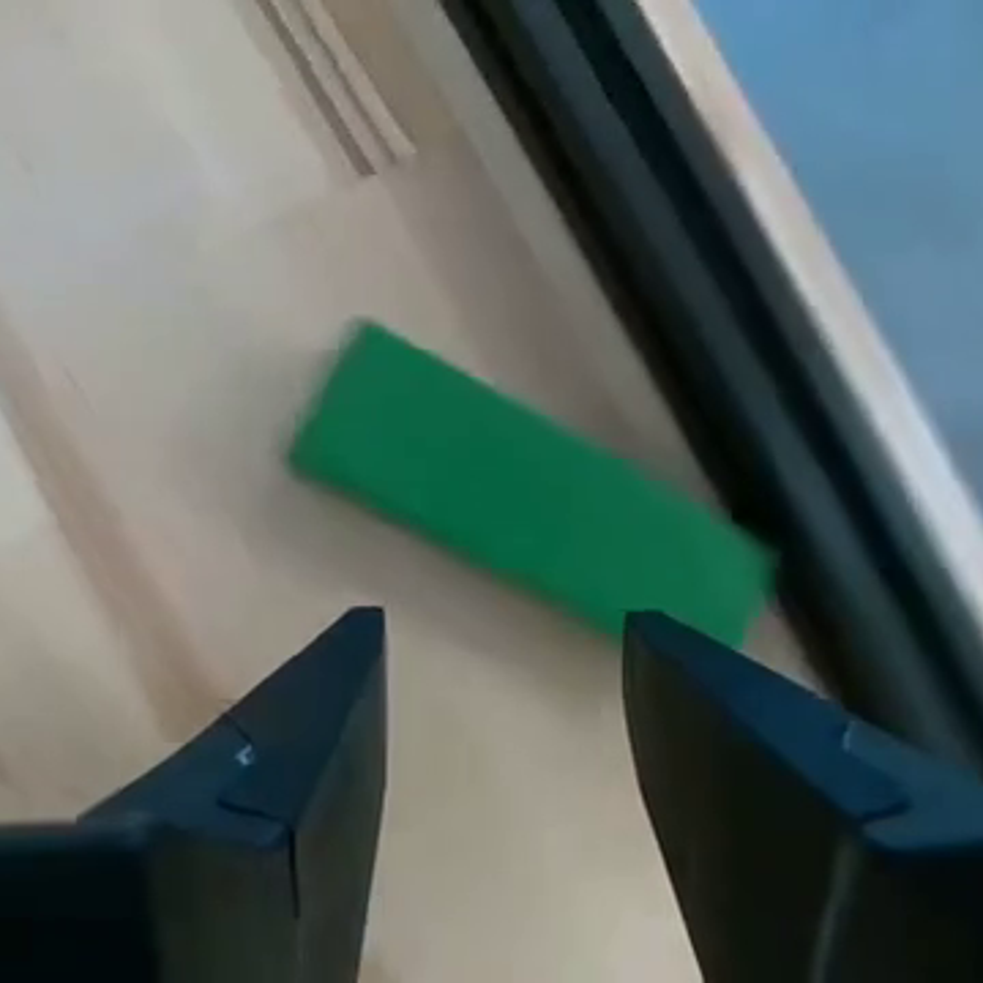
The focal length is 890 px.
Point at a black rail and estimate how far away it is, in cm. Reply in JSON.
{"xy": [727, 410], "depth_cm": 14.4}
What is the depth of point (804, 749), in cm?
7.1
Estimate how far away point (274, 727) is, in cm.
7.4
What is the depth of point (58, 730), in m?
0.127
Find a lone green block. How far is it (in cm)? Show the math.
Position in the image: (528, 514)
Opposite edges: (320, 390), (757, 619)
Span in pixels = √((757 - 320)² + (619 - 390)²) = 493 px
True span ≈ 7.4 cm
Depth = focal length · true span / span in pixels = 890 · 7.4 / 493 = 13.4 cm
